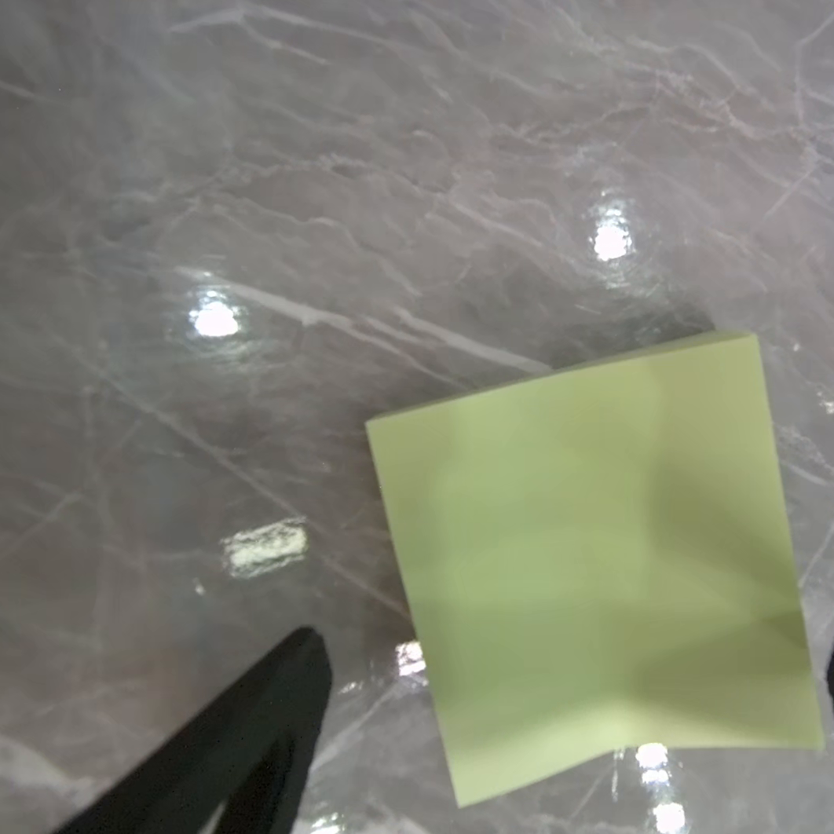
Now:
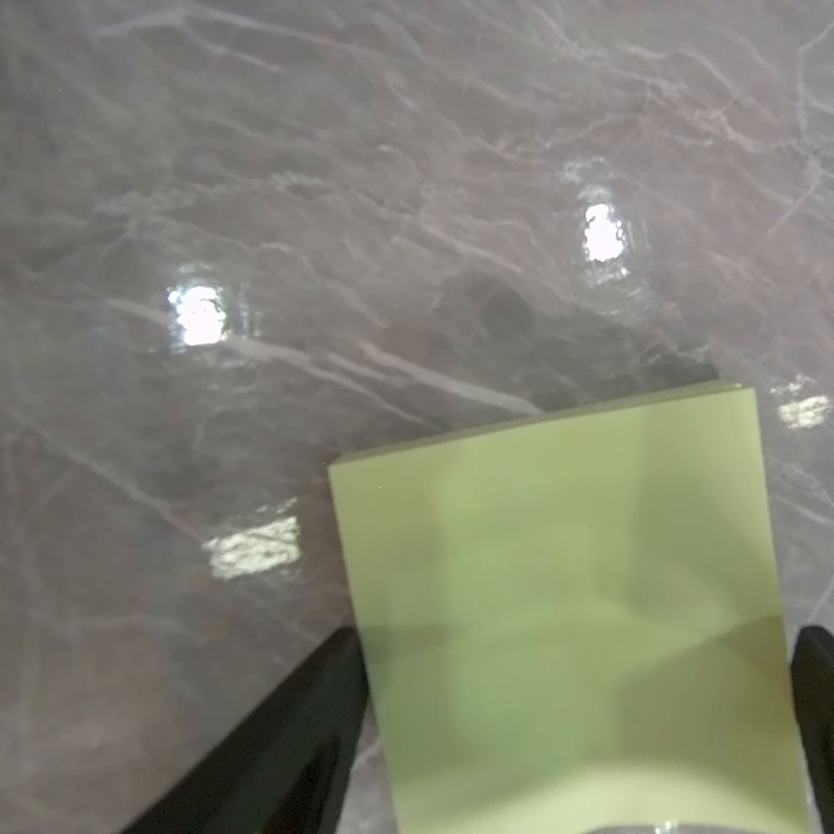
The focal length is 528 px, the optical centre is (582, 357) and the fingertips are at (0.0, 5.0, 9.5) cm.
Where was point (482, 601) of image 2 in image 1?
[509, 543]
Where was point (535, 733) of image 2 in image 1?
[560, 666]
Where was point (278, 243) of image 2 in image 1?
[324, 218]
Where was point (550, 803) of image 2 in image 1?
[576, 729]
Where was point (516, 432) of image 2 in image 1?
[536, 382]
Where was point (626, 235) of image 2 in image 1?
[637, 214]
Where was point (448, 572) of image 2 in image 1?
[477, 515]
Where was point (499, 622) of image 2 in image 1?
[522, 563]
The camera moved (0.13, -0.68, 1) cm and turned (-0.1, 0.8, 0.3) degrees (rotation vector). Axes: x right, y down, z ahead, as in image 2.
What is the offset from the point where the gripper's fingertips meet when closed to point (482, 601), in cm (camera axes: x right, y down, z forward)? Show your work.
Same point in image 1: (509, 543)
Lens distortion: small
Without the rotation = (509, 543) rotated by (0.1, -0.8, -0.3) degrees = (502, 543)
Disparity in y = 543 - 601 = -58 px
Pixels from centre = 543 - 357 = 186 px
Depth = (focal length * move down - pixels from centre * move ahead) / disparity = (528 * (-0.68) - 186 * 1) / (-58) = (-359.04 - 186) / (-58) = -545.04 / (-58) = 9.4 cm
Right of the camera: about -1.8 cm
Down from the camera: about 4.1 cm
Offset = (right, down, depth) - fingertips = (-1.8, 4.1, 9.4) - (0.0, 5.0, 9.5) = (-1.8, -0.9, -0.1) cm
Is that point where the fingertips would close? yes
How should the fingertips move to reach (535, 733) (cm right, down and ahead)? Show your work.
Same point in image 1: (560, 666)
Lens distortion: small
Without the rotation = (560, 666) rotated by (0.1, -0.8, -0.3) degrees = (554, 665)
Disparity in y = 665 - 733 = -68 px
Pixels from centre = 665 - 357 = 308 px
Depth = (focal length * move down - pixels from centre * move ahead) / disparity = (528 * (-0.68) - 308 * 1) / (-68) = (-359.04 - 308) / (-68) = -667.04 / (-68) = 9.8 cm
Right of the camera: about -0.9 cm
Down from the camera: about 6.5 cm
Offset = (right, down, depth) - fingertips = (-0.9, 6.5, 9.8) - (0.0, 5.0, 9.5) = (-0.9, 1.5, 0.3) cm
Is that point where the fingertips would close? maybe
